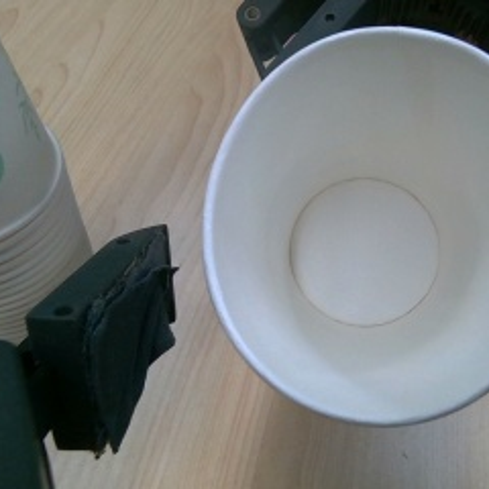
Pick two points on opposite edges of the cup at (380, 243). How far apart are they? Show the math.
True span ≈ 8.1 cm
Edges: (343, 417), (427, 31)
Apparent span = √((427 − 343)² + (417 − 31)²) = 395 px
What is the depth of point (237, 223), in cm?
10.4
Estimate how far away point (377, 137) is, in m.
0.120
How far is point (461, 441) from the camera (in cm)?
23.8
